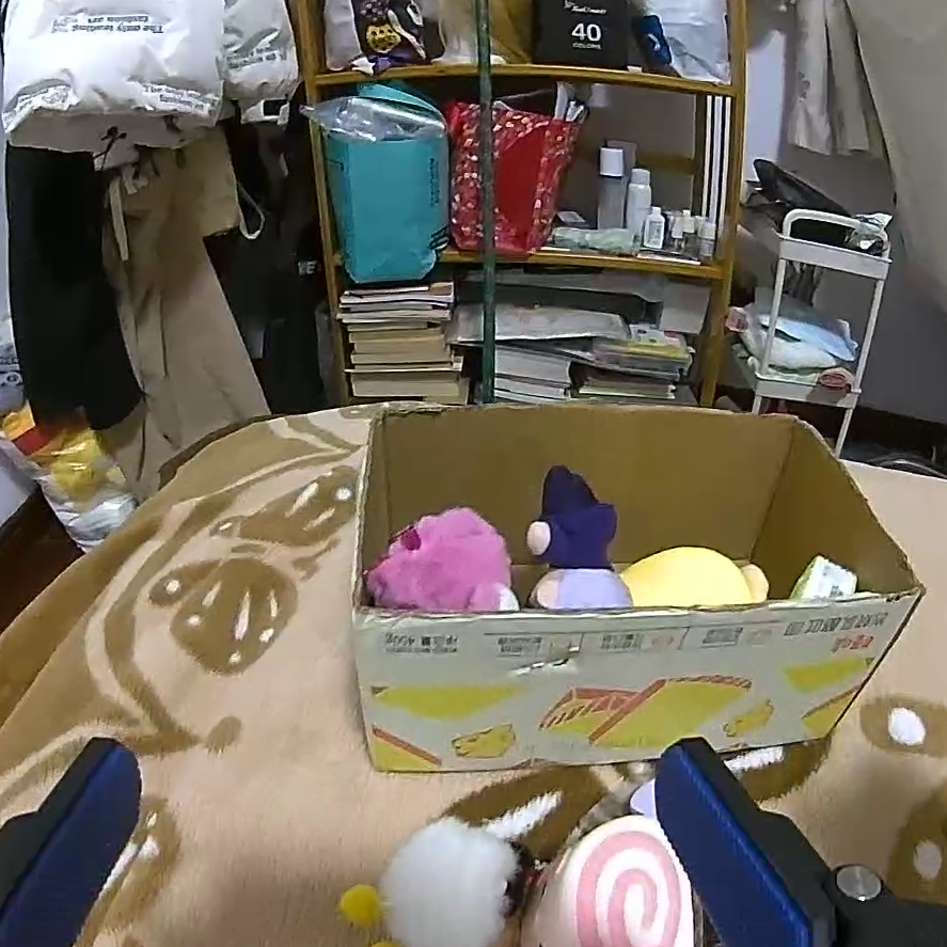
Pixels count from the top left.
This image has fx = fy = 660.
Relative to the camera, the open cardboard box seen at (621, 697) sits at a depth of 255 millimetres.
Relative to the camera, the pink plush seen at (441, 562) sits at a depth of 238 millimetres.
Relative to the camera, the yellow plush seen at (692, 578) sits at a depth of 315 millimetres.
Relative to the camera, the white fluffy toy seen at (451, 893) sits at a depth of 214 millimetres.
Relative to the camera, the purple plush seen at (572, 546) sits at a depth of 279 millimetres.
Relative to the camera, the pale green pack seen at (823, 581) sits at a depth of 269 millimetres.
